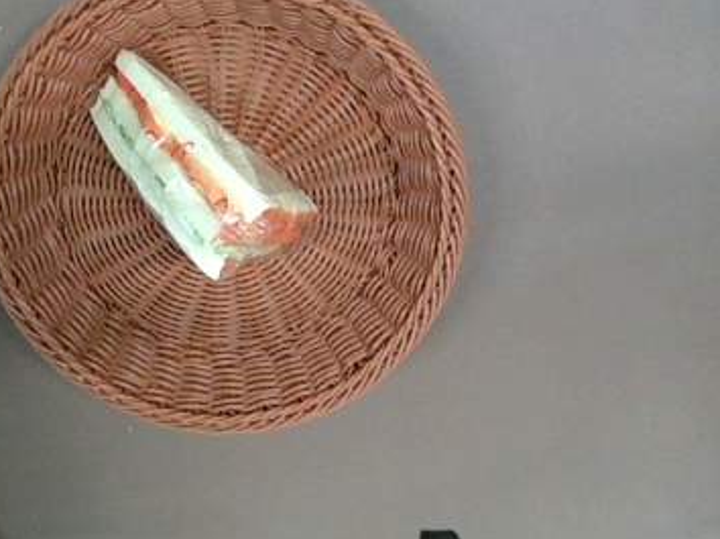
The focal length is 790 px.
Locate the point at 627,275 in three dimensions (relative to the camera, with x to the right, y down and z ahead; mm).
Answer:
(186, 4, 566)

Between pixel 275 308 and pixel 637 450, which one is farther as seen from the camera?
pixel 637 450

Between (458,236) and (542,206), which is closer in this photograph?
(458,236)

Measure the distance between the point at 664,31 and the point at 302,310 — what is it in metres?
0.30

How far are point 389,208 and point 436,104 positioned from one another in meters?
0.09

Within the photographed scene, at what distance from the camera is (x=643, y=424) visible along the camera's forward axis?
60.9cm

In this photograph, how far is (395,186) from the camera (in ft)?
1.68

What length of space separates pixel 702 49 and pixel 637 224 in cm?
12.1

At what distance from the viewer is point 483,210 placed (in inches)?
21.20

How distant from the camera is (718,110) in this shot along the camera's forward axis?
532 millimetres

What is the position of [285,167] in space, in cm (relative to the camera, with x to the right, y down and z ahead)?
(-4.8, -6.5, 49.6)

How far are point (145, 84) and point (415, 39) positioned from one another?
17.2 cm

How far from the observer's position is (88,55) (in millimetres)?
452

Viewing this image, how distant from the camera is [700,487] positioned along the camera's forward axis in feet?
2.08

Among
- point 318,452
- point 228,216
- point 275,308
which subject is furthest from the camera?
point 318,452

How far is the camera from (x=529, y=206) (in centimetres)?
54.1

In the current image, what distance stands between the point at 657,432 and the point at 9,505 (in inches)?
19.30

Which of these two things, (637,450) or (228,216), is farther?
(637,450)

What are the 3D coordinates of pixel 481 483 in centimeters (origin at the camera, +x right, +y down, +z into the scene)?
(9.1, 16.1, 61.3)

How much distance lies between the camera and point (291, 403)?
0.52m

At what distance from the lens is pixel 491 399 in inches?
23.21

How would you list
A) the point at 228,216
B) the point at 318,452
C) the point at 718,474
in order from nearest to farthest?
the point at 228,216 → the point at 318,452 → the point at 718,474

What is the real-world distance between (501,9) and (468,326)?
217 mm
